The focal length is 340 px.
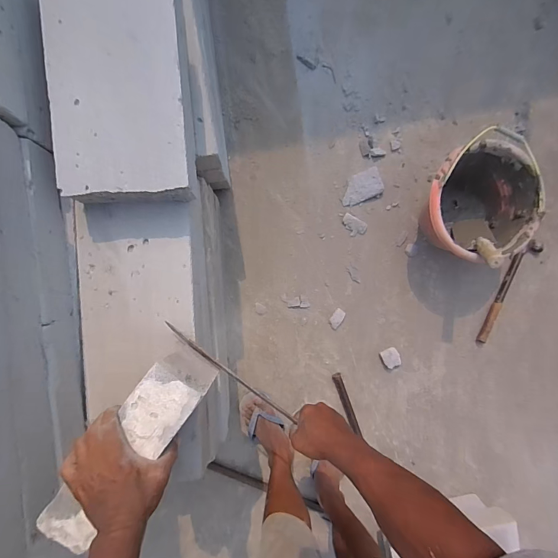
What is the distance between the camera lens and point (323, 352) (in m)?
0.996

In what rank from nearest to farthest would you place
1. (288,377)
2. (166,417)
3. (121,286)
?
(166,417) → (121,286) → (288,377)

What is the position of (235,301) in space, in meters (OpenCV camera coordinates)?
(-0.125, 0.070, 0.999)

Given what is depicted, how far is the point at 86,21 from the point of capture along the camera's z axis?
563 mm

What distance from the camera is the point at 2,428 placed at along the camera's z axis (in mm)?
439

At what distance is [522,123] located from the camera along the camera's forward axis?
1050mm

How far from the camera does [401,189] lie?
102.0 cm

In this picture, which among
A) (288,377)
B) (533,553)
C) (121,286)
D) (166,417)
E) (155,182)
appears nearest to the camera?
(533,553)

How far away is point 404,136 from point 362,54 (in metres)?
0.268

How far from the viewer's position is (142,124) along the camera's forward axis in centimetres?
55.7

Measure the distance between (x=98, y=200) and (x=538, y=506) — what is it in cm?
145.9

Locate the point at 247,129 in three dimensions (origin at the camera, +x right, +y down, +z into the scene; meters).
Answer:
(-0.087, -0.422, 1.014)

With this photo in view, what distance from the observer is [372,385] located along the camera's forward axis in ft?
3.265

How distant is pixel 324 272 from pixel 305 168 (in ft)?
1.004

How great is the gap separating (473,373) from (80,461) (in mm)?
1055

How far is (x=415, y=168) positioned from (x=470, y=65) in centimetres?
33.9

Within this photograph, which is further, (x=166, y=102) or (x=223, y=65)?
(x=223, y=65)

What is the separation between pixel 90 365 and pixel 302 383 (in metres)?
0.584

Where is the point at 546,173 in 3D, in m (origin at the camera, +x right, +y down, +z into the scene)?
(0.861, -0.334, 1.078)

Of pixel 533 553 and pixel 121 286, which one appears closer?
pixel 533 553

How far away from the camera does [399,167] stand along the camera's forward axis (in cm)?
102.6

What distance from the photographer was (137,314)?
61.3cm
